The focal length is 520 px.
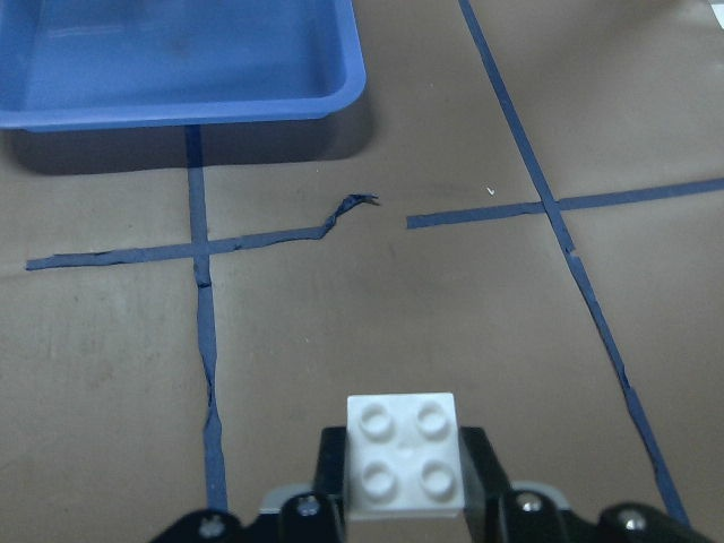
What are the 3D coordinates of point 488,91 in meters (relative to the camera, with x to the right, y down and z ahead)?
(0.096, -0.142, 0.419)

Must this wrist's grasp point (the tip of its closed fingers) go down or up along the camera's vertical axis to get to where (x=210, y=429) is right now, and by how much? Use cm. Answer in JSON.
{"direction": "down", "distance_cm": 2.6}

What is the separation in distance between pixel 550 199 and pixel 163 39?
0.325 m

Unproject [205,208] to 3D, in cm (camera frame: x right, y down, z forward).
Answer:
(-10.7, -3.9, 34.4)

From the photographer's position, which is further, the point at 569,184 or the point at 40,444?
the point at 569,184

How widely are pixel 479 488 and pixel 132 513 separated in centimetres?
21.2

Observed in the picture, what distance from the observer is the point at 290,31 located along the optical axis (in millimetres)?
432

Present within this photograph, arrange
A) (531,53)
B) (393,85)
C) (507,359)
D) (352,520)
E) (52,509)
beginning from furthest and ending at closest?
1. (531,53)
2. (393,85)
3. (507,359)
4. (52,509)
5. (352,520)

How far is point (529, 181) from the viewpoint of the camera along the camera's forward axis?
37.8cm

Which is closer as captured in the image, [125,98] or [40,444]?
[40,444]

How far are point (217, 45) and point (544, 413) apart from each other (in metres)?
0.362

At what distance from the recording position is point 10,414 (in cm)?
27.5

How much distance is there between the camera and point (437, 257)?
0.341 metres

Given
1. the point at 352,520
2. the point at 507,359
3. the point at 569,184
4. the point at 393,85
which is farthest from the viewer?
the point at 393,85

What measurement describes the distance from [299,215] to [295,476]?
0.533ft

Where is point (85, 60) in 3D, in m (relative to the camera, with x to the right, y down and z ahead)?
(-0.217, -0.159, 0.398)

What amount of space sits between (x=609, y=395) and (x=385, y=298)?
14.4 centimetres

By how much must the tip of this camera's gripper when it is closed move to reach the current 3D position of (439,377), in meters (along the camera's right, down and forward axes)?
(0.030, 0.004, 0.144)

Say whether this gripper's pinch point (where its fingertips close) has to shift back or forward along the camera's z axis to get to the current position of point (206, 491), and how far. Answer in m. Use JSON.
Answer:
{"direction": "forward", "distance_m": 0.106}

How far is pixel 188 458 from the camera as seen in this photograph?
10.71 inches

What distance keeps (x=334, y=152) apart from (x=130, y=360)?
7.55 inches

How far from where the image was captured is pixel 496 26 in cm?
45.6

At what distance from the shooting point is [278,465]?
0.899ft

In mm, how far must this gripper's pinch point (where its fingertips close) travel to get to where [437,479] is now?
25

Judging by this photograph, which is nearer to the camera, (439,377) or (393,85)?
(439,377)

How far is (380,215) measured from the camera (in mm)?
353

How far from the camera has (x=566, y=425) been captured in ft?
0.972
